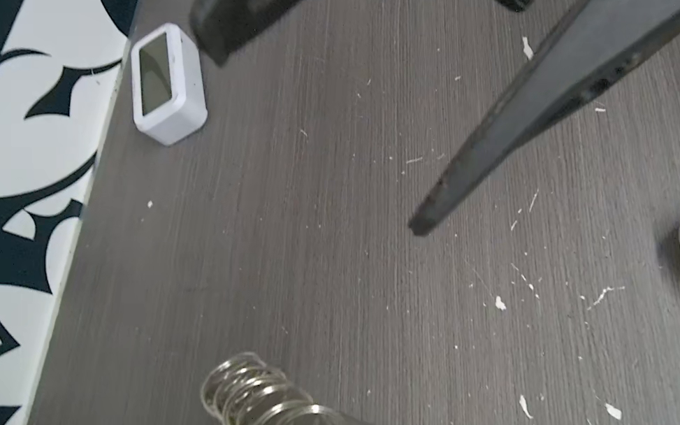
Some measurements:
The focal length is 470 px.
In this photo, of the point at <242, 5> and the point at <669, 314>, the more distant one is the point at <669, 314>.
The point at <338, 164> appears at a camera distance of 495 millimetres.
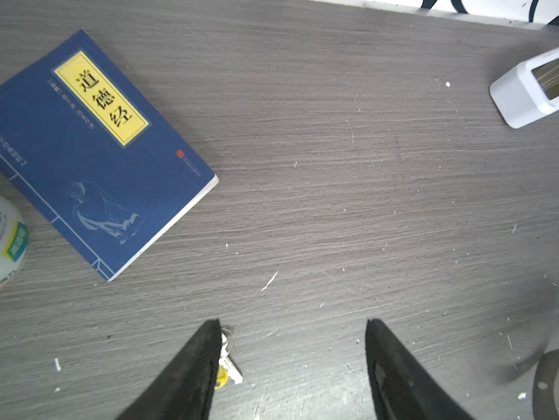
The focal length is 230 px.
In this photo, of the point at <297, 122> and the point at <200, 288>, the more distant one is the point at <297, 122>.
The point at <393, 181> appears at a camera distance of 288 millimetres.
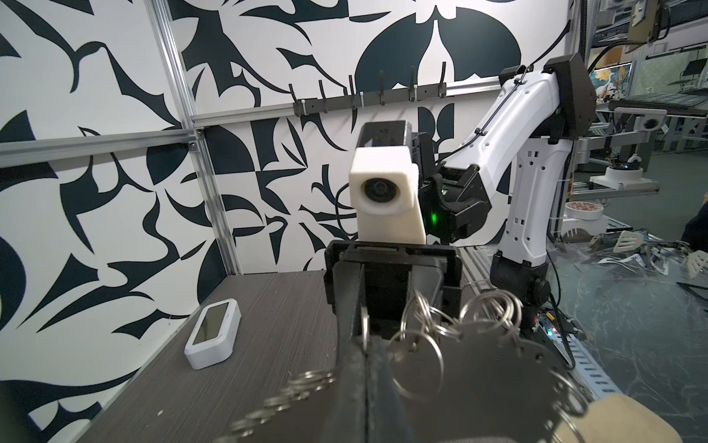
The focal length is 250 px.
In this photo, of the point at <560, 308> and the point at <187, 210>, the more distant one is the point at <187, 210>.
The point at <243, 196> appears at a camera distance of 781 millimetres.
